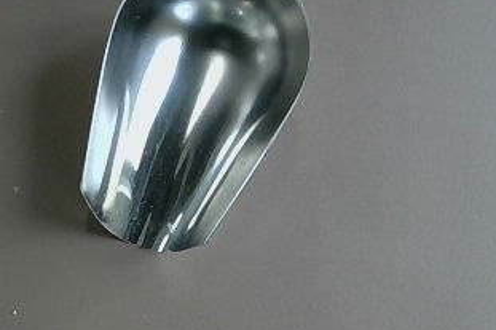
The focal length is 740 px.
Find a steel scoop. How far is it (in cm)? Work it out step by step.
Pixel: (208, 47)
Edge pixels: (119, 10), (308, 57)
Size in pixels = sqrt((308 - 119)^2 + (57 - 10)^2) = 195 px
Real size: about 9.5 cm
Distance from the camera = focal length * real size / size in pixels = 740 * 9.5 / 195 = 36.1 cm
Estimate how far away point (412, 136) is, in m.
0.393
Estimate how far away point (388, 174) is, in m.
0.389
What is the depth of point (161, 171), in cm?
36.9
